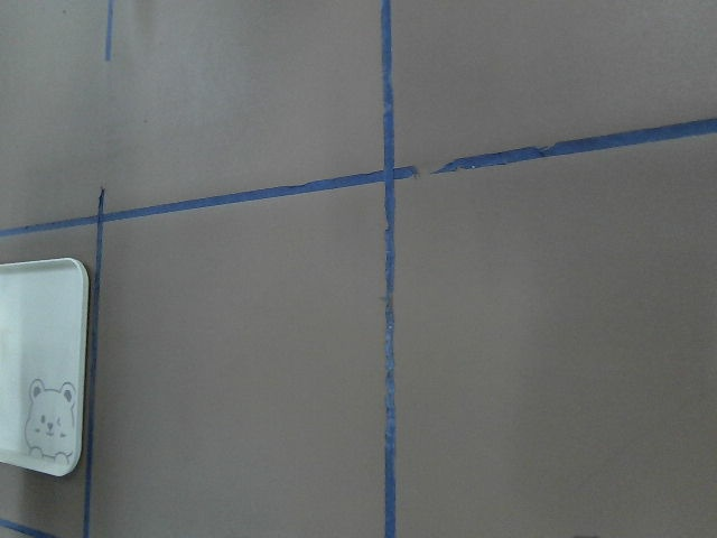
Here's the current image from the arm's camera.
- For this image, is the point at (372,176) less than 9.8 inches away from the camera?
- No
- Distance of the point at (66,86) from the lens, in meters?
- 0.709 meters
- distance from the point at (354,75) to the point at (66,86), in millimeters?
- 462 millimeters
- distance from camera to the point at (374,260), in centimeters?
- 45.7 centimeters
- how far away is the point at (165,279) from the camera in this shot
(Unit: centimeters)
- 58.4 centimeters
